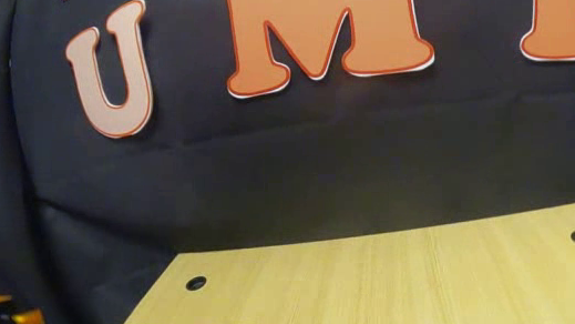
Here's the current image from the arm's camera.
Looking at this photo, is the surface at (475, 92) or the surface at (190, 113) farther from where the picture was taken? the surface at (190, 113)
Please report the distance between the lens and the surface at (234, 93). No need to be exact. 64 centimeters
Check if the surface at (478, 24) is closer to camera than the surface at (356, 131). Return a boolean. true
Is the surface at (433, 321) nearer the camera than the surface at (525, 194), or is it the reverse? the surface at (433, 321)
Can you measure the surface at (475, 92) to the surface at (525, 194)? No need to be exact. 28 centimeters
distance the surface at (478, 24) and the surface at (234, 93)
No need to be exact. 44 centimeters
distance from the surface at (356, 131) to the surface at (190, 113)? No need to be exact. 33 centimeters
